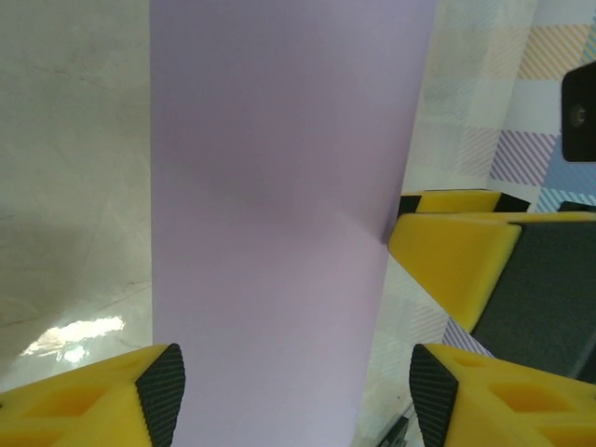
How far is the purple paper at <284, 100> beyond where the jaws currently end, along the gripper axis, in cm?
8.3
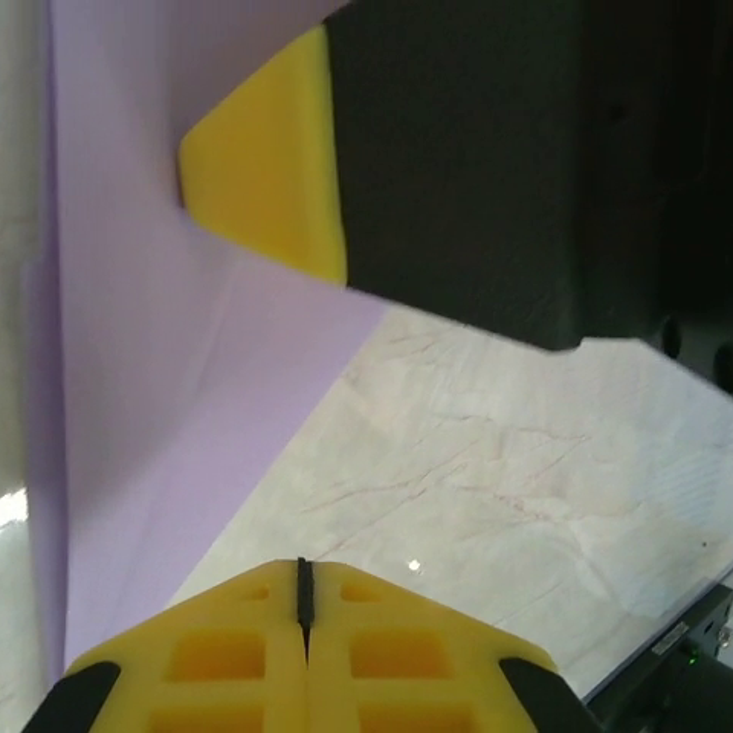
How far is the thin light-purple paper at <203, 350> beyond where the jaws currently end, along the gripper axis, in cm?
4.4
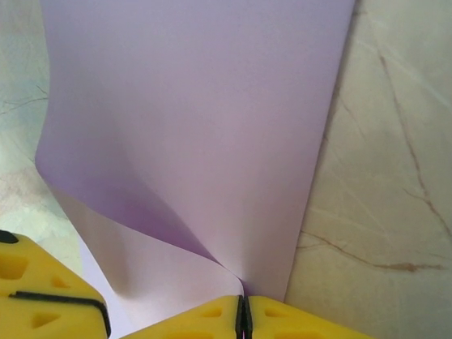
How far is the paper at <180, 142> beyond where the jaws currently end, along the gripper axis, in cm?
1.7
